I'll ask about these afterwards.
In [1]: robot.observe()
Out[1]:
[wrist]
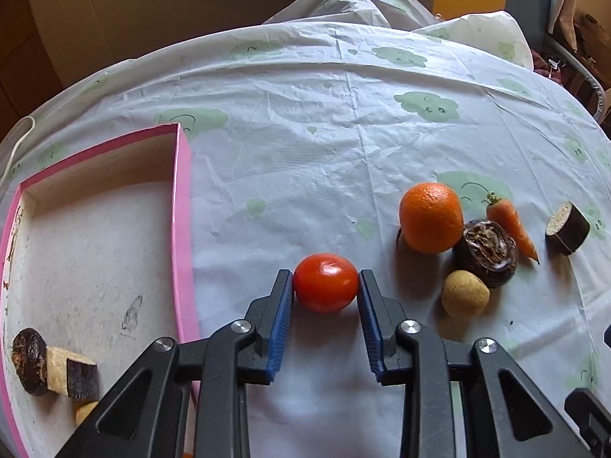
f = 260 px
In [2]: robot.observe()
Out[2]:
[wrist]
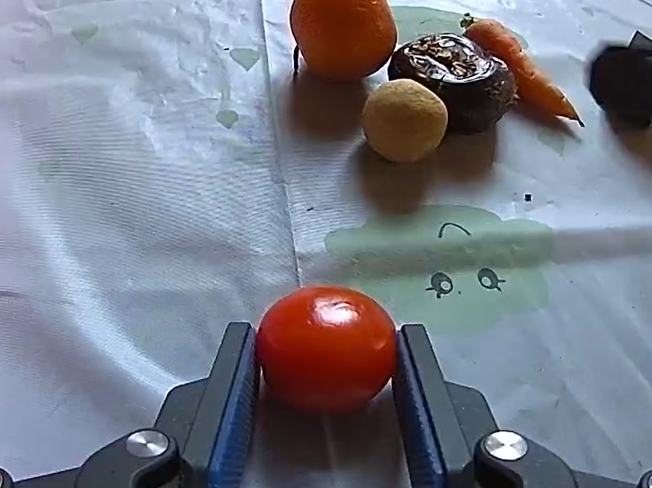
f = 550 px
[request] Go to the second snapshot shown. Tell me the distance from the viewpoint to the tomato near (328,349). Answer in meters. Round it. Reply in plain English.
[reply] The depth of the tomato near (328,349) is 0.11m.
